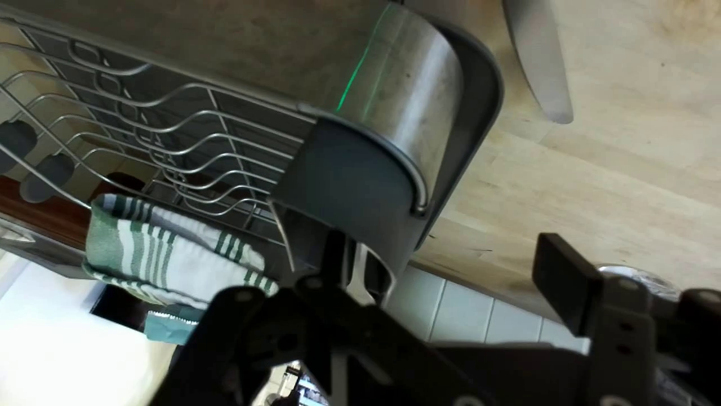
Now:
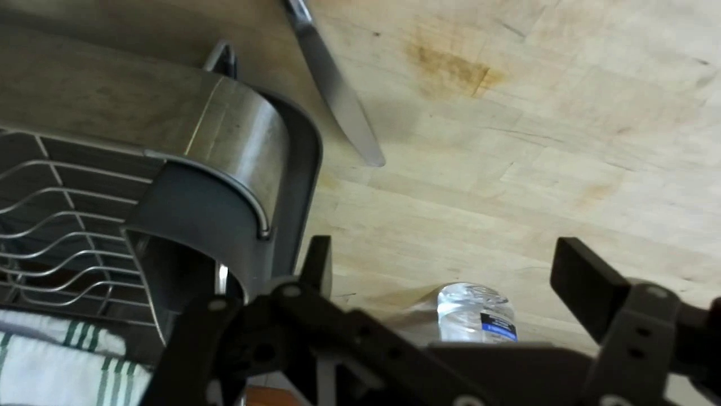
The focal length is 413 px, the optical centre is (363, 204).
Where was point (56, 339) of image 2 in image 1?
[209, 245]
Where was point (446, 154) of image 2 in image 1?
[667, 118]
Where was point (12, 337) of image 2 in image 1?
[176, 237]
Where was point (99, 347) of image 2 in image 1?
[243, 260]
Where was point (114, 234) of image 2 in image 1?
[259, 160]
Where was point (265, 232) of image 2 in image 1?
[421, 207]
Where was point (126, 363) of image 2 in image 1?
[264, 278]
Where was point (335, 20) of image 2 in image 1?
out of view
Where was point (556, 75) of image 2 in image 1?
out of view
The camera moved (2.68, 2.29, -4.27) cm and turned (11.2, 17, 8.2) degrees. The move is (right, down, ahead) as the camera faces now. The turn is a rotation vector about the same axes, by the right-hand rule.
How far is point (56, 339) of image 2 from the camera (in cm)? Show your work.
In image 1: (209, 245)
Lens distortion: small
Corrected for the turn = (209, 245) rotated by (-11.2, -17, -8.2) degrees = (50, 383)
Shift in y = 383 - 339 = 44 px
Pixels from centre = 383 - 204 = 179 px
Depth = (focal length * move down - pixels from centre * move ahead) / shift = (413 * 2.29 - 179 * (-4.27)) / 44 = (945.77 - (-764.33)) / 44 = 1710.1 / 44 = 38.9 cm
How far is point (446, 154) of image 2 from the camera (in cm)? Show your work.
In image 1: (667, 118)
Lens distortion: small
Corrected for the turn = (667, 118) rotated by (-11.2, -17, -8.2) degrees = (496, 179)
Shift in x = 496 - 446 = 50 px
Pixels from centre = 496 - 363 = 133 px
Depth = (focal length * move right - pixels from centre * move ahead) / shift = (413 * 2.68 - 133 * (-4.27)) / 50 = (1106.84 - (-567.91)) / 50 = 1674.75 / 50 = 33.5 cm
